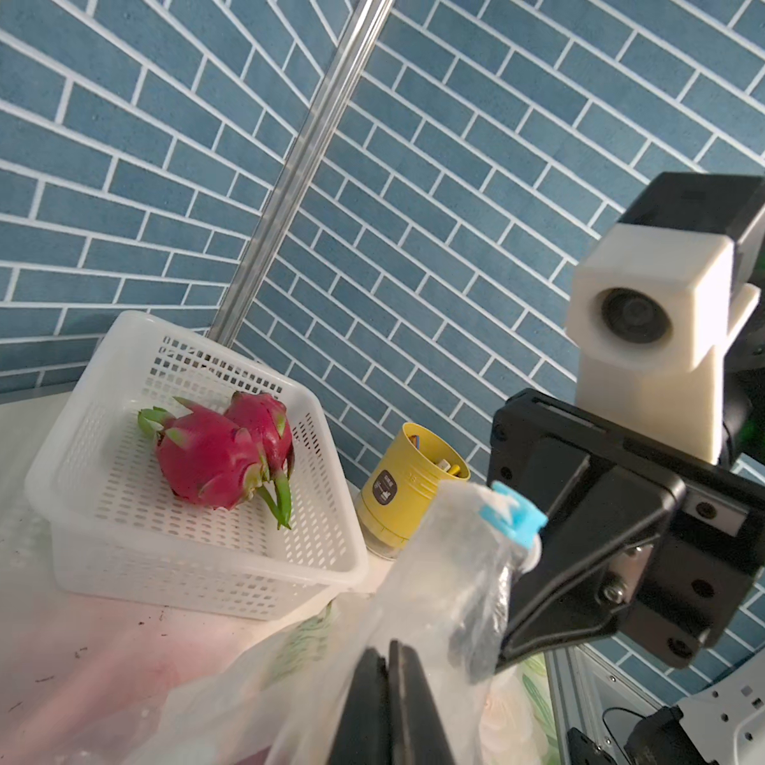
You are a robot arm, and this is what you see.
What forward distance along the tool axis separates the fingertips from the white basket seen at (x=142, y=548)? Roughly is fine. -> The white basket seen at (x=142, y=548): 15 centimeters.
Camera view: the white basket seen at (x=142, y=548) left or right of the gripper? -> My answer: left.
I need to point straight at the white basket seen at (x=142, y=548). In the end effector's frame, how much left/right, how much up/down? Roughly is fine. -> Move the gripper 16 centimeters left and 11 centimeters down.
